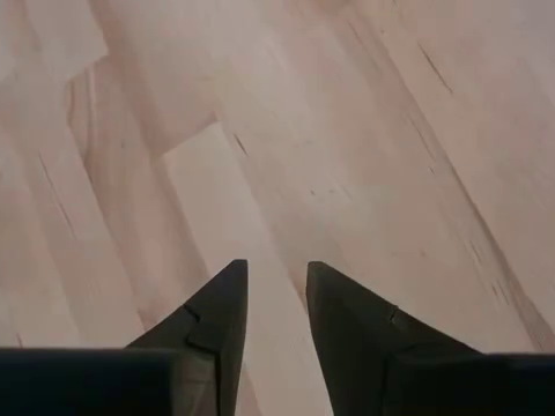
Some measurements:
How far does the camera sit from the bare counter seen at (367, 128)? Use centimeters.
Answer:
18.9cm
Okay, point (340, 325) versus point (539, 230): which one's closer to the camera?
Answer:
point (340, 325)
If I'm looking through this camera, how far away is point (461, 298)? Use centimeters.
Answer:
17.5cm
